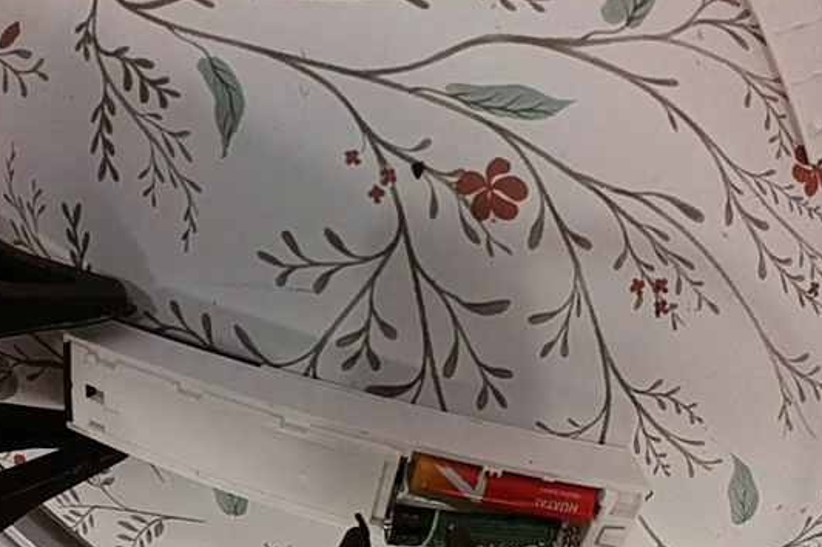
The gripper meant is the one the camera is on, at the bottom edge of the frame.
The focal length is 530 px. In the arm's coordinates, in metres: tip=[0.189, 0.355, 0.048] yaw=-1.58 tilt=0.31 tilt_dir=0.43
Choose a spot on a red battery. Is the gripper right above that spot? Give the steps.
Red battery: pixel (438, 479)
Spot straight below the gripper: (415, 499)
Error right in the picture ≈ 0.005 m
Error up in the picture ≈ 0.006 m
Picture right, in the arm's axes = (cos(yaw), sin(yaw)) = (cos(-1.58), sin(-1.58)) = (-0.009, -1.000)
Picture up, in the arm's axes = (-sin(yaw), cos(yaw)) = (1.000, -0.009)
Move = error right × picture right + error up × picture up = 0.005 × (-0.009, -1.000) + 0.006 × (1.000, -0.009) = (0.006, -0.005) m
Goal = tip + move = (0.189, 0.355) + (0.006, -0.005) = (0.195, 0.350) m
Distance to move = √(0.006² + (-0.005)²) = 0.008 m
Lined up (within 0.02 m)? 0.008 < 0.02, so yes
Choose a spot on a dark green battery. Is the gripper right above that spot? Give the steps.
Dark green battery: pixel (505, 535)
Spot straight below the gripper: (415, 499)
Error right in the picture ≈ 0.020 m
Error up in the picture ≈ -0.008 m
Picture right, in the arm's axes = (cos(yaw), sin(yaw)) = (cos(-1.58), sin(-1.58)) = (-0.009, -1.000)
Picture up, in the arm's axes = (-sin(yaw), cos(yaw)) = (1.000, -0.009)
Move = error right × picture right + error up × picture up = 0.020 × (-0.009, -1.000) + (-0.008) × (1.000, -0.009) = (-0.008, -0.020) m
Goal = tip + move = (0.189, 0.355) + (-0.008, -0.020) = (0.181, 0.335) m
Distance to move = √((-0.008)² + (-0.020)²) = 0.022 m
Lined up (within 0.02 m)? 0.022 ≥ 0.02, so no
